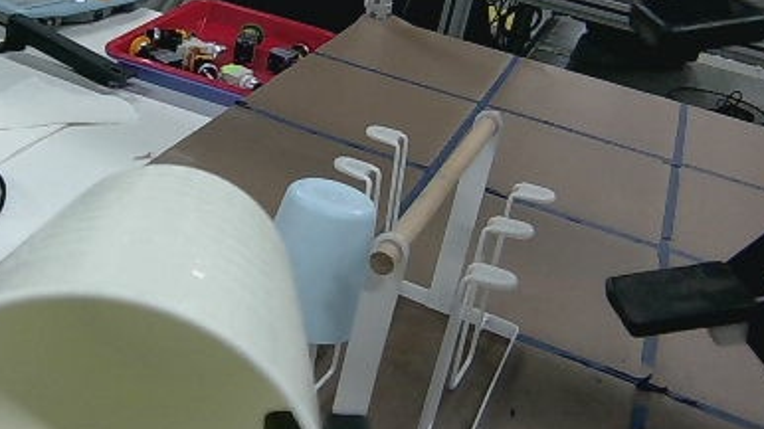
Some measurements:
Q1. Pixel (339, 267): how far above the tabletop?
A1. Relative to the tabletop, the height of pixel (339, 267) is 12.8 cm.

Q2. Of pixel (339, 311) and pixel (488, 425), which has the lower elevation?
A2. The one that's lower is pixel (488, 425).

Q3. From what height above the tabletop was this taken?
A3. The lens's height over the tabletop is 42.5 cm.

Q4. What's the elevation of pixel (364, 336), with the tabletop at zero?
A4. Relative to the tabletop, the height of pixel (364, 336) is 11.6 cm.

